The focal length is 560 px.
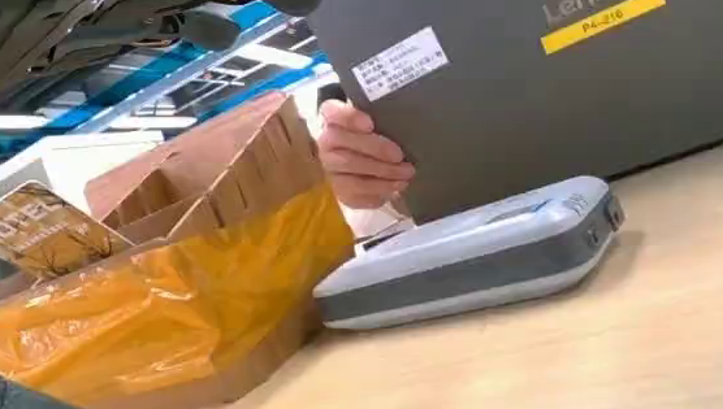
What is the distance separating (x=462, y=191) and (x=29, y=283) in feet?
0.915

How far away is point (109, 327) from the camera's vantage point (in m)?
0.222

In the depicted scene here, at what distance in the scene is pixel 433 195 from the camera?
0.411m

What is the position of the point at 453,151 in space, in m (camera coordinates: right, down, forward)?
(0.063, -0.037, 0.397)

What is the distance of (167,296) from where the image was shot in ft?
0.692

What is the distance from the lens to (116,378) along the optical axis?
229 mm

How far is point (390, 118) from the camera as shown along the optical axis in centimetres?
40.2

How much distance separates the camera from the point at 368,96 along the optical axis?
402mm

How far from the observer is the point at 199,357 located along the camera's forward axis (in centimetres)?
21.3

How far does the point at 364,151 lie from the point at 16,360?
0.792 ft

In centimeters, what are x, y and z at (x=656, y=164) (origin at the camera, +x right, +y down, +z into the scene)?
(18.3, -2.5, 36.3)

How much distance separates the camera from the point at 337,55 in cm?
40.0

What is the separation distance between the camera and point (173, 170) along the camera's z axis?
0.351m

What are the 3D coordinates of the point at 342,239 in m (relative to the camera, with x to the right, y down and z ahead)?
(-0.012, 0.021, 0.331)
